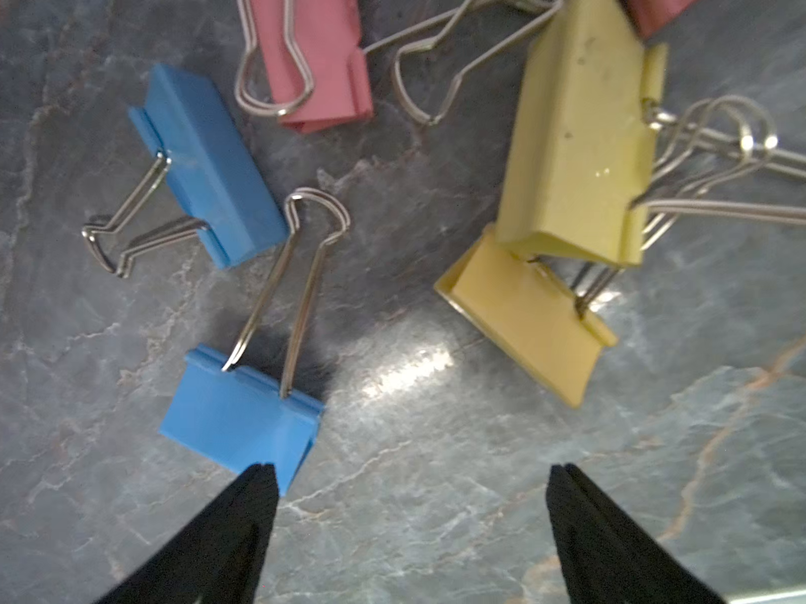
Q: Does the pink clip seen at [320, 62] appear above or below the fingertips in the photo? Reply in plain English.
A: The pink clip seen at [320, 62] appears above the fingertips in the photo.
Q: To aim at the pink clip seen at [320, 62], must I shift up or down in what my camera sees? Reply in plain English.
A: Camera frame says up.
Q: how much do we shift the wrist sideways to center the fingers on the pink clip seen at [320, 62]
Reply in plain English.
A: My estimate is 2.3 cm to the left.
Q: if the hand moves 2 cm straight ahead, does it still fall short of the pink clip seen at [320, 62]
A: Yes
